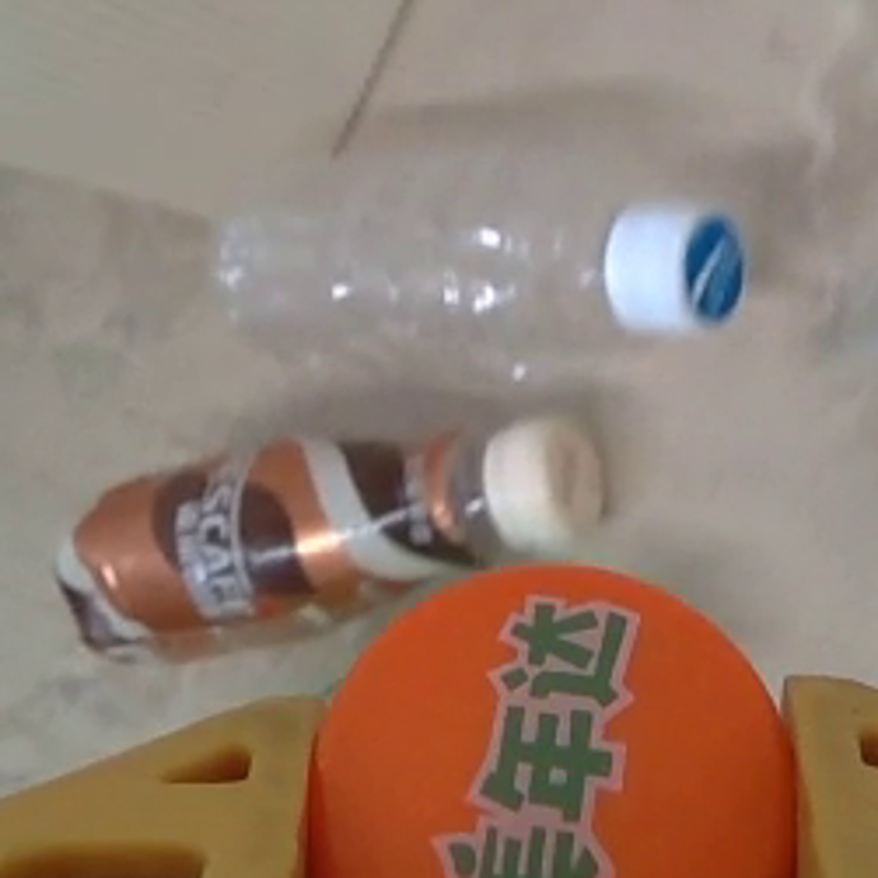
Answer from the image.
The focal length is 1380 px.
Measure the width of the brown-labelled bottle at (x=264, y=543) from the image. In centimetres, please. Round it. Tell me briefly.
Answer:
roughly 5 cm
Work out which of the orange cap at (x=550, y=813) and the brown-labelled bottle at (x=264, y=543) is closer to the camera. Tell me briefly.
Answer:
That's the orange cap.
